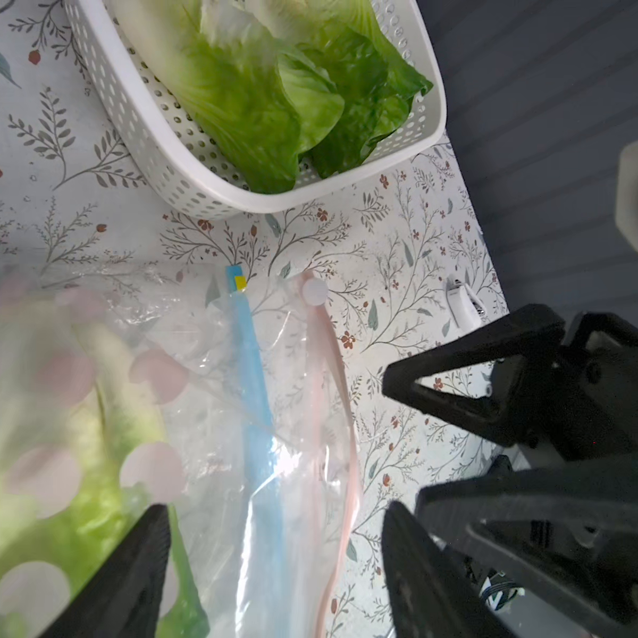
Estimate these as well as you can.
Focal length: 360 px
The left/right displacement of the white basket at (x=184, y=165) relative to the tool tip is 5cm to the left.
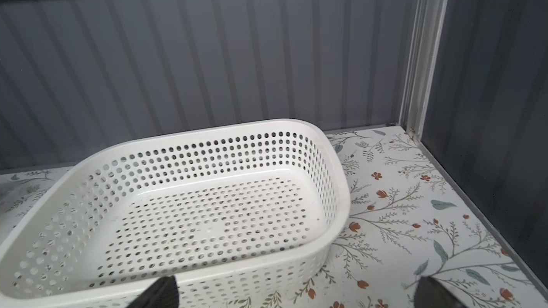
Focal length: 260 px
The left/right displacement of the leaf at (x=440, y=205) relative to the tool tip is 20cm to the right.
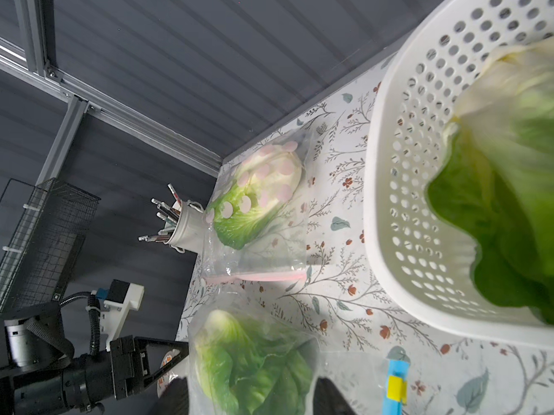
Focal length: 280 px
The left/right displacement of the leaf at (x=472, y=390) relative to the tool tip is 16cm to the right.
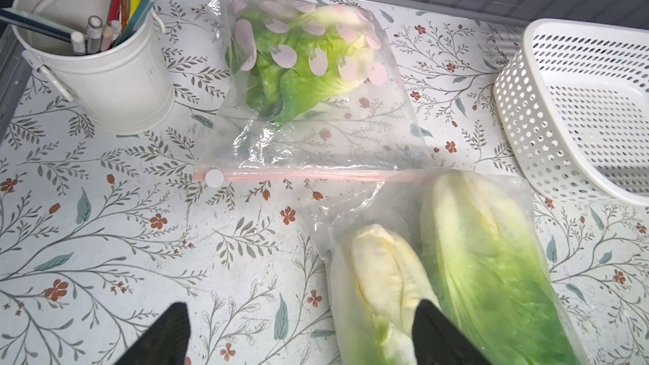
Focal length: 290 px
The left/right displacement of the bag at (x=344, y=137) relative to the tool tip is 6cm to the right.
